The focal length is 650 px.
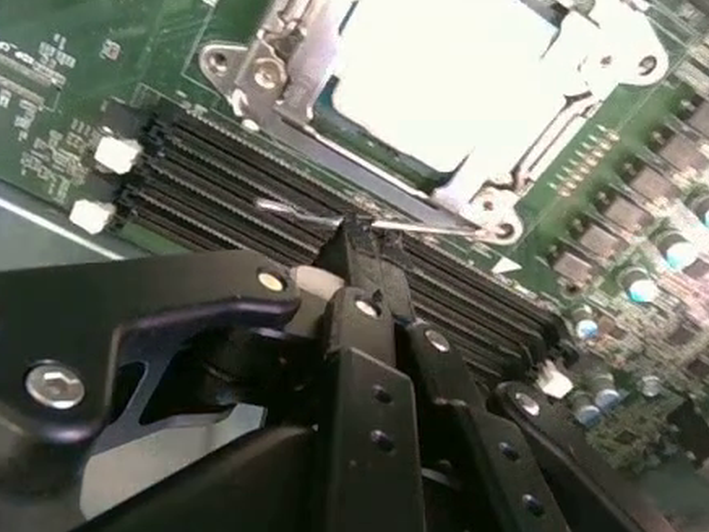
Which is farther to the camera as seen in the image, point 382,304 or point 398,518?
point 382,304

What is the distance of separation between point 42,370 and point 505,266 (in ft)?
0.510

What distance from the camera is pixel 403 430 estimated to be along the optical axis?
0.284 feet

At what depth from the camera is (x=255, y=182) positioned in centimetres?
18.3

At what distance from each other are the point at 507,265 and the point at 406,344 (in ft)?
0.286

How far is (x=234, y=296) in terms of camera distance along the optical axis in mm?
101

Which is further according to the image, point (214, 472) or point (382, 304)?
point (382, 304)

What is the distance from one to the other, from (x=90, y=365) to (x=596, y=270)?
0.166m

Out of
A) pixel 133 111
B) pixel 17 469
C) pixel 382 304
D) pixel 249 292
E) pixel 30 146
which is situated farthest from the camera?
pixel 30 146

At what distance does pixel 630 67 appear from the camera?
0.553ft

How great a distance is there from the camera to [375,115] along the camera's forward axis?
167 mm

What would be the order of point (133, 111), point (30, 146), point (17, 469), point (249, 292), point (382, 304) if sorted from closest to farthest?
point (17, 469)
point (249, 292)
point (382, 304)
point (133, 111)
point (30, 146)

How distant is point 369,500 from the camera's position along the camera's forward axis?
0.070 meters

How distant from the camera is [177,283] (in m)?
0.097

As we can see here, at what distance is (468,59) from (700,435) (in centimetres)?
15.2

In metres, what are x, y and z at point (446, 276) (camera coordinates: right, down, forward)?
(0.028, 0.003, 0.199)

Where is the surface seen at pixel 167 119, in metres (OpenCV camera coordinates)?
(-0.049, -0.039, 0.169)

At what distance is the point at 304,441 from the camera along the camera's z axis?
84mm

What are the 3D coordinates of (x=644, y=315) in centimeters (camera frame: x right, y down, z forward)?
(9.3, 1.6, 21.1)

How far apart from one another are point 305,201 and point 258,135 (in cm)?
2.3

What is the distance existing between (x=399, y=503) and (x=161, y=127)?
122mm

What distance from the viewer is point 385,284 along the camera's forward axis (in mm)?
139

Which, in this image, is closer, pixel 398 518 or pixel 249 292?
pixel 398 518
